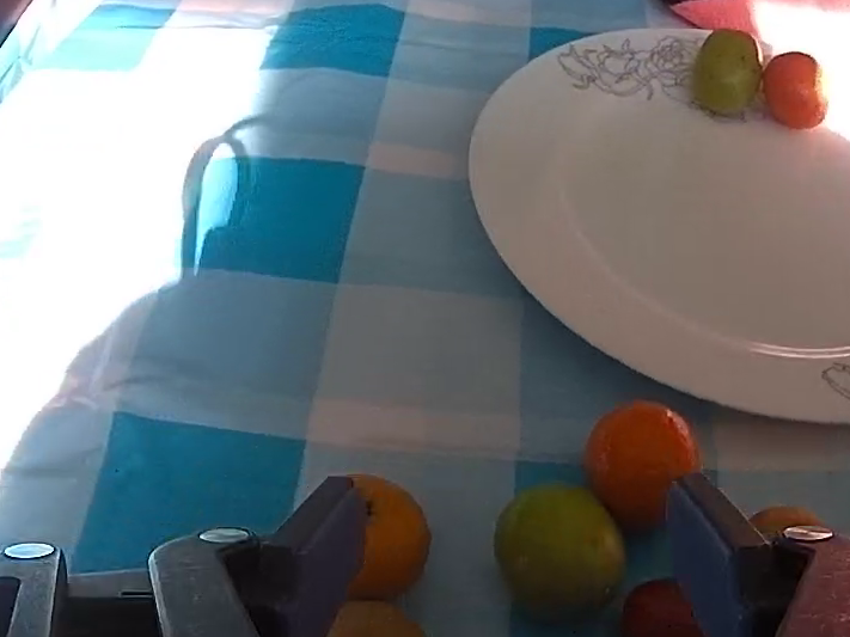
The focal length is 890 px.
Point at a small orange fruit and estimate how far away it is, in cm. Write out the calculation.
Position in the image: (641, 445)
Opposite edges: (605, 505), (673, 411)
Apparent span = √((673 − 605)² + (505 − 411)²) = 116 px
Real span ≈ 2.8 cm
Depth = focal length × real span / apparent span = 890 × 2.8 / 116 = 21.5 cm
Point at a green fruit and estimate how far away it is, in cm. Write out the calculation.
Position in the image: (555, 541)
Opposite edges: (533, 488), (586, 611)
Apparent span = √((586 − 533)² + (611 − 488)²) = 134 px
Real span ≈ 3.1 cm
Depth = focal length × real span / apparent span = 890 × 3.1 / 134 = 20.6 cm
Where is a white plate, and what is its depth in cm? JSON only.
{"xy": [747, 261], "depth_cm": 28.8}
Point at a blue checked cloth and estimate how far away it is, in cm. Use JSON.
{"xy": [190, 271], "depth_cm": 26.7}
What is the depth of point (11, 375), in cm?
23.4
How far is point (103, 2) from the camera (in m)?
0.383
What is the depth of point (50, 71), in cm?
34.2
